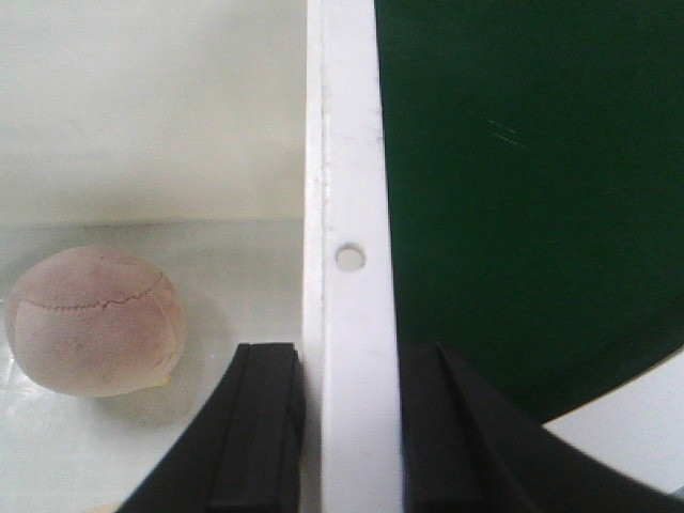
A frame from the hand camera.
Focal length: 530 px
How far away from the viewer does the spot at pixel (189, 160) sit (millimeters)? 290
Which has more distance from the camera: the spot at pixel (59, 181) or the spot at pixel (167, 74)? spot at pixel (59, 181)
Q: distance between the spot at pixel (59, 181) and the spot at pixel (438, 35) (millimeters)? 379
